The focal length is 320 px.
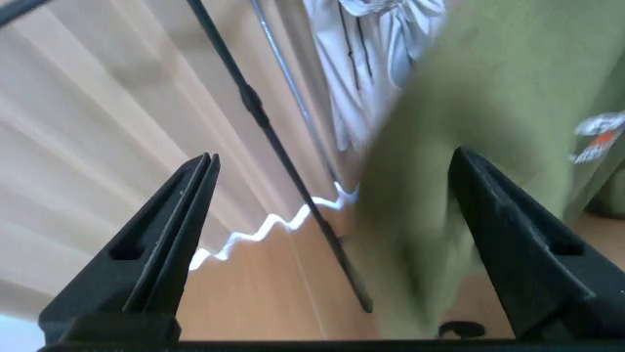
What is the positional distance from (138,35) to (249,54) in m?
0.265

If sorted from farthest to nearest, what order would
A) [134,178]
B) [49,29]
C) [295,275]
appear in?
[295,275], [134,178], [49,29]

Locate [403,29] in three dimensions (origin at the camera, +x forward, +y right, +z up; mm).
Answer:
(475, 143, 220)

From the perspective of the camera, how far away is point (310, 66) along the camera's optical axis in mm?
893

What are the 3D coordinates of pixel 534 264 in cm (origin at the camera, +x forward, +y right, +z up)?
(10.3, 7.4, -2.9)

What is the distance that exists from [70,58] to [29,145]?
0.299 metres

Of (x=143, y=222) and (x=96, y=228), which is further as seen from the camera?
(x=96, y=228)

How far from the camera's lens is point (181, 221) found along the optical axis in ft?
0.362

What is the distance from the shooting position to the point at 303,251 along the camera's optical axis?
132.6cm

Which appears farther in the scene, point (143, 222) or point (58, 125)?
point (58, 125)

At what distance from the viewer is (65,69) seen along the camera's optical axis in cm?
74.0

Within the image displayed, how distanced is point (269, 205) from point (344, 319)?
0.539 meters

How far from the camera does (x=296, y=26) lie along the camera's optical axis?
80.3 cm

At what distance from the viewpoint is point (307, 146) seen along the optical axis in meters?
1.106

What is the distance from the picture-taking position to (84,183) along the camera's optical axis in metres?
0.967

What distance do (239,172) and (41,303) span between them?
101.8 centimetres

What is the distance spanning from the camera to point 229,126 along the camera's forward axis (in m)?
0.977

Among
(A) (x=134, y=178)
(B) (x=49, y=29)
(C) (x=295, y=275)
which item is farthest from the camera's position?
(C) (x=295, y=275)

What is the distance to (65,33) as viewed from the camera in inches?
26.06

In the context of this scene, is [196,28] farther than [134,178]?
No

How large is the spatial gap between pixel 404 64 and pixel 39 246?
1326 millimetres

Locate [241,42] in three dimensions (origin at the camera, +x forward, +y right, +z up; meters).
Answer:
(0.825, -0.173, 0.347)

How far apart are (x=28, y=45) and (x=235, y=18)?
17.63 inches
